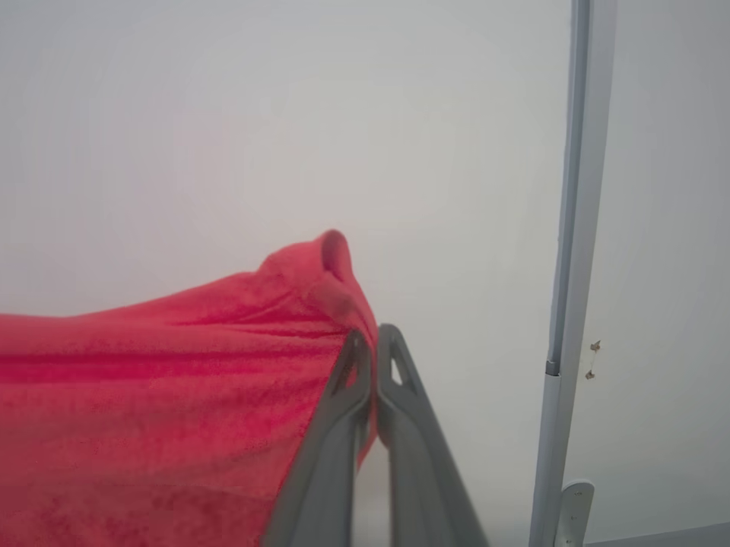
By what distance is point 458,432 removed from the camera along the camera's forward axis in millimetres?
404

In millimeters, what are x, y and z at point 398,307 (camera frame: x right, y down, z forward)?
(32, 32, 353)

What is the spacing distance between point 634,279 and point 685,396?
0.187m

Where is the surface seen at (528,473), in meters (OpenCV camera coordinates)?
(0.195, 0.239, 0.440)

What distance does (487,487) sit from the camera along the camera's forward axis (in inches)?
17.28

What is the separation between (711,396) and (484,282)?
1.173 ft

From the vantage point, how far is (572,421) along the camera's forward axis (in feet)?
1.395

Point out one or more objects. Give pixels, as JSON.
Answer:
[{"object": "pale upright pole", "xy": [573, 229]}, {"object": "garment", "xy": [110, 396]}]

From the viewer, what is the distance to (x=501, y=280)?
35.7 cm

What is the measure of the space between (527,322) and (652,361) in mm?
174

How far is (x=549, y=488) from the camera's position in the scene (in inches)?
17.86

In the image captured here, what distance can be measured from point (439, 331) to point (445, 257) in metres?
0.072

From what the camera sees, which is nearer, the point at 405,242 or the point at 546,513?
the point at 405,242

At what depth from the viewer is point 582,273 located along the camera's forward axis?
36.2 centimetres

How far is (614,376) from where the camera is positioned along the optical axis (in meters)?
0.410

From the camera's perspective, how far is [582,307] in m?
0.372
